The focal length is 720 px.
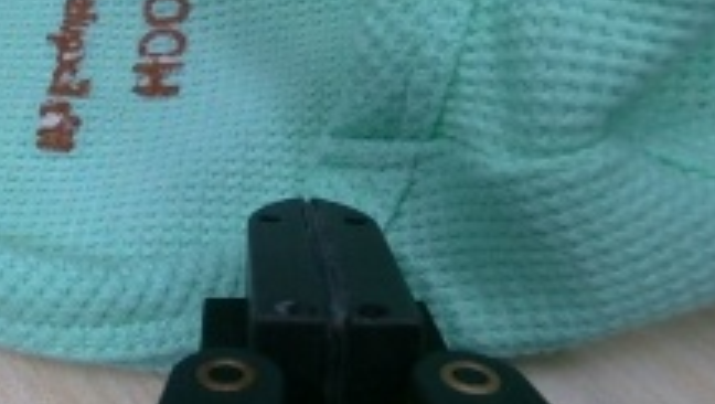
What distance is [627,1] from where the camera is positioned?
0.283 feet

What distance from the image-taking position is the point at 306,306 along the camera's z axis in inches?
2.92

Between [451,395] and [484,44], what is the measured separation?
0.045 meters

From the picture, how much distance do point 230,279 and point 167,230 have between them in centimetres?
1.2

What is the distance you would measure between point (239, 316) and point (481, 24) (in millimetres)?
46

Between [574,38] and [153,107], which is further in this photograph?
[153,107]

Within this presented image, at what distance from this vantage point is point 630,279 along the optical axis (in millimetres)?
94

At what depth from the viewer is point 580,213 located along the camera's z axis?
93 millimetres

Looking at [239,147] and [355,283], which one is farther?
[239,147]

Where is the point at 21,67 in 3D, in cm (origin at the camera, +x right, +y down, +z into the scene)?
(-5.7, -2.3, 11.4)

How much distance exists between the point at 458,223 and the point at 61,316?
0.053 metres

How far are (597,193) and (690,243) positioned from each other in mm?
12

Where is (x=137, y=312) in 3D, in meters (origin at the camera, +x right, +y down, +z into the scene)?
(-0.028, 0.014, 0.089)

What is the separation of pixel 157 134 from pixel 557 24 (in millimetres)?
57

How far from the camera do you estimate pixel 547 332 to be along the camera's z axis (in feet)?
0.310

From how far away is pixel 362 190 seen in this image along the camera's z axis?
0.328 feet

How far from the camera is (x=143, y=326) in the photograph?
0.089 metres

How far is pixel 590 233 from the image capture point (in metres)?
0.093

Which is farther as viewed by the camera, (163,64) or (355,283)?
(163,64)

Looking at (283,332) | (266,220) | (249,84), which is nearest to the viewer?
(283,332)

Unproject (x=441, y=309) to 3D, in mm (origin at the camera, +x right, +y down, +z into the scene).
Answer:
(10, 14, 95)

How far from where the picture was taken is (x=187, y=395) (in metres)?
0.064

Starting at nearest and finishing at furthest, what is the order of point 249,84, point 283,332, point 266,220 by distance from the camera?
1. point 283,332
2. point 266,220
3. point 249,84
